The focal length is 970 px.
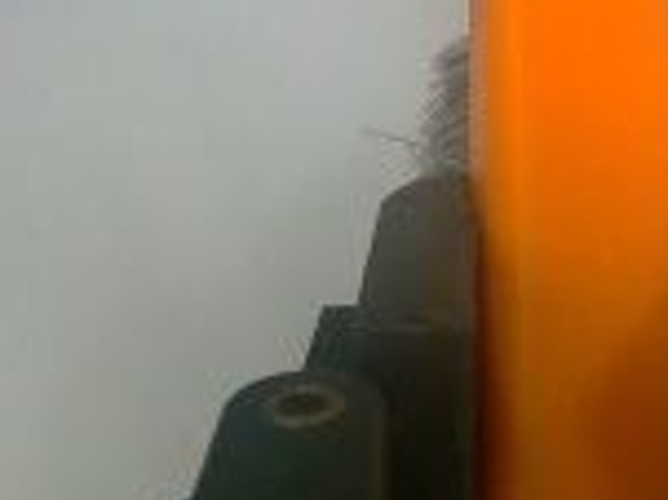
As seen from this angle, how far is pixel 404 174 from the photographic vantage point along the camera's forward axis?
0.608 ft

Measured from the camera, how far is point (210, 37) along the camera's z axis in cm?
21.2

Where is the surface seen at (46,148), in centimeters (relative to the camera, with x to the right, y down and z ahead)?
(-6.0, -2.2, 22.0)

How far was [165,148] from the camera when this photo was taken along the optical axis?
0.21 m

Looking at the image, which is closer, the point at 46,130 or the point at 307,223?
the point at 307,223

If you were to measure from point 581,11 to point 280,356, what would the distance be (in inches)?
4.57

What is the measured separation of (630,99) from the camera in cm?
7.9

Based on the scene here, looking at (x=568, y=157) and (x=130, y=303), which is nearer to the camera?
(x=568, y=157)

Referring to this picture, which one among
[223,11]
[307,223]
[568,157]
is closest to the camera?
[568,157]

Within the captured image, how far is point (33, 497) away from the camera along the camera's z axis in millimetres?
196

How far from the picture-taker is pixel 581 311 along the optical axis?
82 mm

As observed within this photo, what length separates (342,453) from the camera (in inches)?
2.66

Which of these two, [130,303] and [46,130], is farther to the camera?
[46,130]

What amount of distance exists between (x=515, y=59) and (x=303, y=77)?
0.12 meters

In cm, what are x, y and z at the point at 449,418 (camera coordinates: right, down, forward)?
(0.9, 1.3, 7.5)

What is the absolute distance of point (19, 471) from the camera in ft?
0.65

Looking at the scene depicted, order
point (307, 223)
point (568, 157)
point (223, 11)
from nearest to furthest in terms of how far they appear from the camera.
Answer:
point (568, 157) < point (307, 223) < point (223, 11)

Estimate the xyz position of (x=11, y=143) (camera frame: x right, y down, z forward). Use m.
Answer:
(-0.068, -0.023, 0.224)

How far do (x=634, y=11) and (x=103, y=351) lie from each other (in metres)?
0.14

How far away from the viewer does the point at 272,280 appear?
0.622 ft
